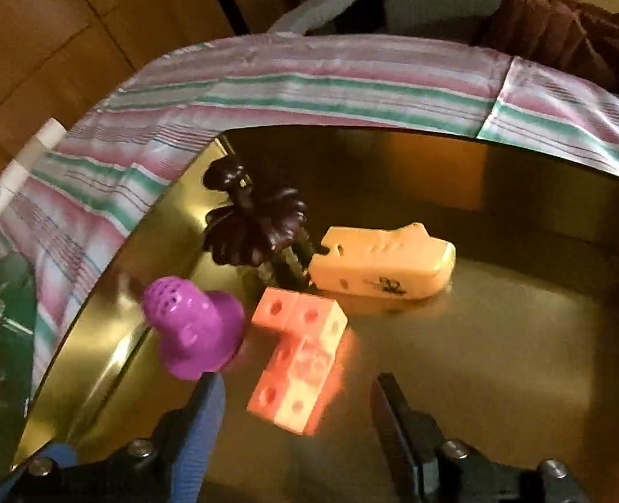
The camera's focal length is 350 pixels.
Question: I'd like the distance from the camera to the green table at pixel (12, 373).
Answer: 238 mm

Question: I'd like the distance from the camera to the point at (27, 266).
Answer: 331 mm

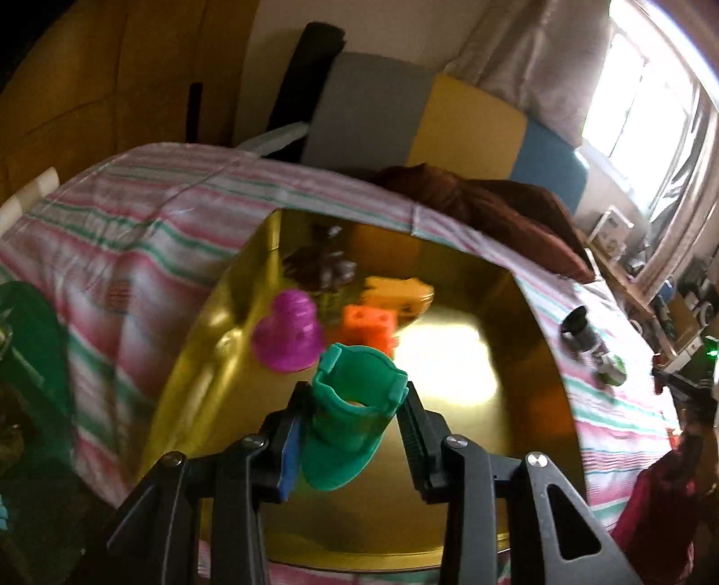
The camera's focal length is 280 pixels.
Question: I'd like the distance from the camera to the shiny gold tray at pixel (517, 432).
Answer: 196 mm

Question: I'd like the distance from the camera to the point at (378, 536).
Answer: 122 mm

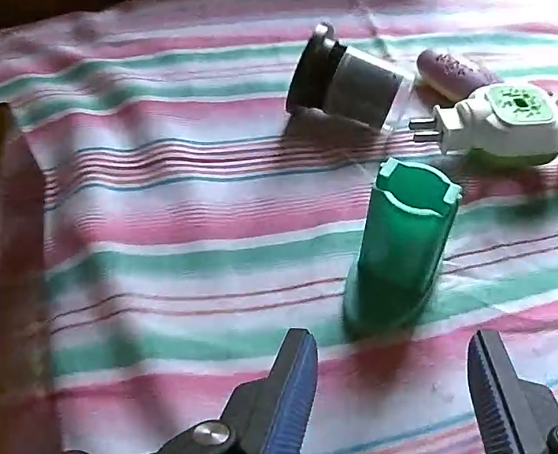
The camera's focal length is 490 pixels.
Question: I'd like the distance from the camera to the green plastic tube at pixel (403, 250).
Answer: 182 mm

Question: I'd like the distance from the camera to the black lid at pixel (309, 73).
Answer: 259 mm

